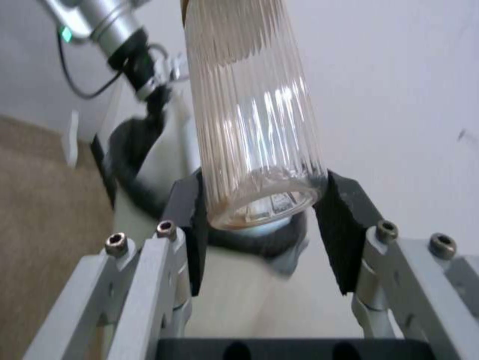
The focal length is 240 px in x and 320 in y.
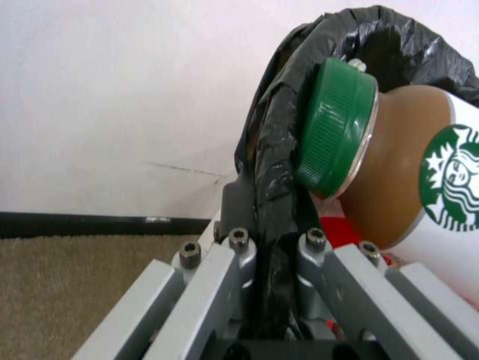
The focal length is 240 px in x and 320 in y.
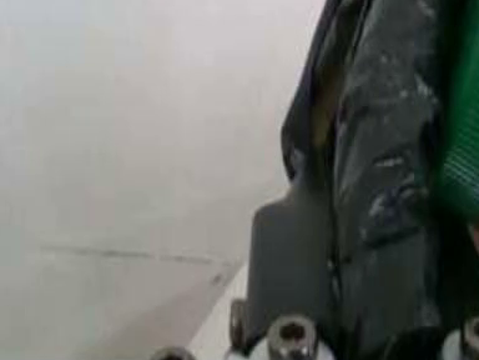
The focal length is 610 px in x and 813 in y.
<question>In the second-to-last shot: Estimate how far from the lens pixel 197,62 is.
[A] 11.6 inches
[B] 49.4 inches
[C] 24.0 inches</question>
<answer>A</answer>
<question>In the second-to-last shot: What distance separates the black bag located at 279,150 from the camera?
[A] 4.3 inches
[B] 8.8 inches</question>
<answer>A</answer>
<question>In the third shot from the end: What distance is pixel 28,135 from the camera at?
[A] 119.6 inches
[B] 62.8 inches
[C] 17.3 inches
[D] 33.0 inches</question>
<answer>D</answer>
